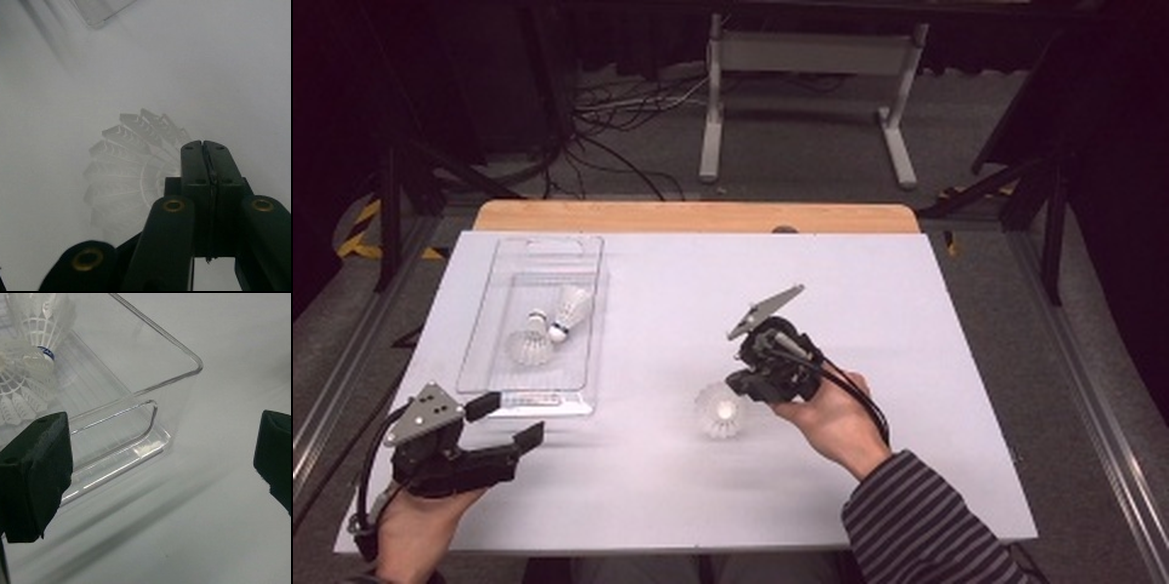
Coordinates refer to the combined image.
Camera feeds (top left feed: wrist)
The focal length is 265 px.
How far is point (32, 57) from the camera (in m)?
0.241
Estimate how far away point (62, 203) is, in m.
0.202
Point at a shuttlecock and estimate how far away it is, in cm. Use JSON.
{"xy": [124, 176], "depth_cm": 20.6}
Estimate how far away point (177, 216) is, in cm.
7.1
